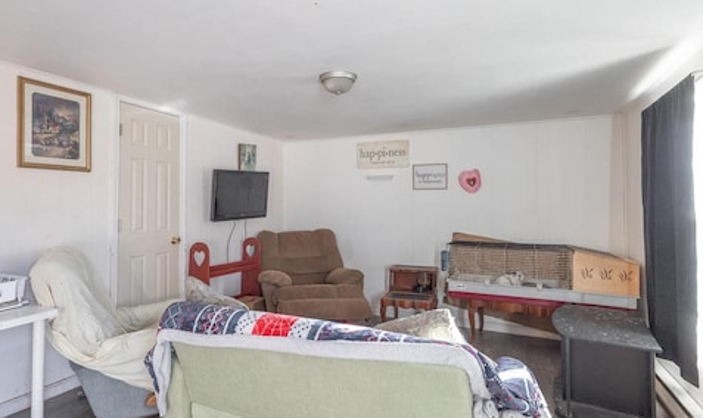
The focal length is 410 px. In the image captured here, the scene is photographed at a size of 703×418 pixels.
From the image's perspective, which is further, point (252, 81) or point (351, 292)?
point (351, 292)

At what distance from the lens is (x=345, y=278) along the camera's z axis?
434cm

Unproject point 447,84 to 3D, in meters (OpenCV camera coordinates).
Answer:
(0.67, -0.88, 3.03)

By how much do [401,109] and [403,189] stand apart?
132cm

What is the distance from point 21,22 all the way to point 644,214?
12.9 feet

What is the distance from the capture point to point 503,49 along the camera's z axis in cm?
240

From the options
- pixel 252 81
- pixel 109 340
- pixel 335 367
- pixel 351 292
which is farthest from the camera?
pixel 351 292

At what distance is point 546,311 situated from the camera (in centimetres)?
368

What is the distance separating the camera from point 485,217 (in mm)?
4507

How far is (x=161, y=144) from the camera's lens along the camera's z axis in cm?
354

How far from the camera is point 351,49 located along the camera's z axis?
2.31m

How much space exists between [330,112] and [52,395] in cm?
310

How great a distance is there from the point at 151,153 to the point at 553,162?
12.6 feet

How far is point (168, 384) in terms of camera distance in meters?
1.75

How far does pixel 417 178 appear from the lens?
15.7ft

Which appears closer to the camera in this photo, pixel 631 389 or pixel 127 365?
pixel 127 365

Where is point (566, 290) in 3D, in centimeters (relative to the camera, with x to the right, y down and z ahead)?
(183, 71, 361)

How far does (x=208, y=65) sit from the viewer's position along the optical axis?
8.24 ft

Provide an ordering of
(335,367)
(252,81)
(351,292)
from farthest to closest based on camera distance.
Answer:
(351,292) → (252,81) → (335,367)

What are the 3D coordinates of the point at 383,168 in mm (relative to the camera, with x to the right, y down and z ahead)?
(371, -477, 4968)

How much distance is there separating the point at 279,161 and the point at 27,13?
3605 mm

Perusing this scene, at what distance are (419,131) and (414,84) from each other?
70.4 inches

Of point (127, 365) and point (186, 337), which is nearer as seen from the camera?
point (186, 337)
